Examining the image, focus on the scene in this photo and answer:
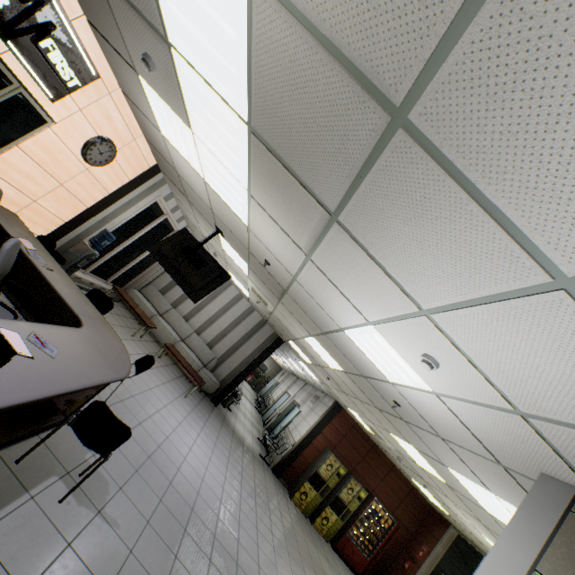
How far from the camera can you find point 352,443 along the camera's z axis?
34.3ft

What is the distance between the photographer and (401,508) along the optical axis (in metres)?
10.2

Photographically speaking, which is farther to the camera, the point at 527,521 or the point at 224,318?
the point at 224,318

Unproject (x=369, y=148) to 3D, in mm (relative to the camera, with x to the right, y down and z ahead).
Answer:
(434, -733, 1518)

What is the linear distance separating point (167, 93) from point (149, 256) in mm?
7344

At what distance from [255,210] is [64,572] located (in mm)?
3640

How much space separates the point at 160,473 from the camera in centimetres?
426

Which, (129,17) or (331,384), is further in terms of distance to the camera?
(331,384)

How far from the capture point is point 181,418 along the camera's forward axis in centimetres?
656

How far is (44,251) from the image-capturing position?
4.59 meters

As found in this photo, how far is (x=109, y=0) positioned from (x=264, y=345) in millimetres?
9476

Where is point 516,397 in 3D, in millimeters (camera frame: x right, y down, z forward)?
(1605, 772, 2018)

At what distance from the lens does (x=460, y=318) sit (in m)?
1.90

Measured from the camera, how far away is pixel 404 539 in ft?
32.9

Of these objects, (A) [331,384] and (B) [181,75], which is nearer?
(B) [181,75]

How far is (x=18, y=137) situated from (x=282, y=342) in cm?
890

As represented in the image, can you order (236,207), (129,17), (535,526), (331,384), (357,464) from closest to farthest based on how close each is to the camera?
(535,526), (129,17), (236,207), (331,384), (357,464)

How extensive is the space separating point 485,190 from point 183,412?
24.6 feet

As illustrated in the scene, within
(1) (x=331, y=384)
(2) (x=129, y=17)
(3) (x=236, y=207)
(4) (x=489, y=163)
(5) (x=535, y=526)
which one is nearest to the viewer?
(4) (x=489, y=163)

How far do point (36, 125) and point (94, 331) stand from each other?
265cm

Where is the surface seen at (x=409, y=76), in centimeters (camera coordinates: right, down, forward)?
(48, -83, 113)

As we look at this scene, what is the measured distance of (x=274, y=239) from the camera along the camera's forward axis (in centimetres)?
369

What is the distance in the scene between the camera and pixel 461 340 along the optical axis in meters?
2.05
